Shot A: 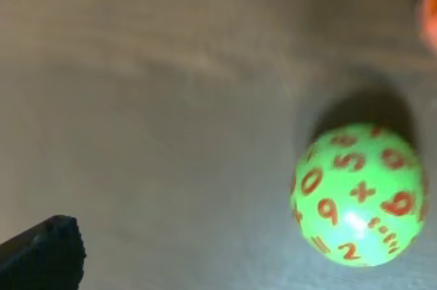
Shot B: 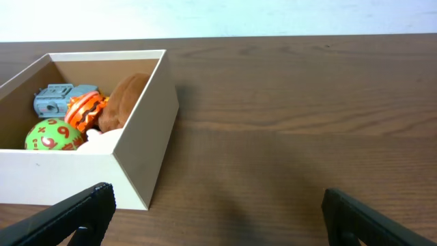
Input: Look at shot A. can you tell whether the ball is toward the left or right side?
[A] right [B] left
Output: [A]
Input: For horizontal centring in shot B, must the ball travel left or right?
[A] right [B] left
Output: [A]
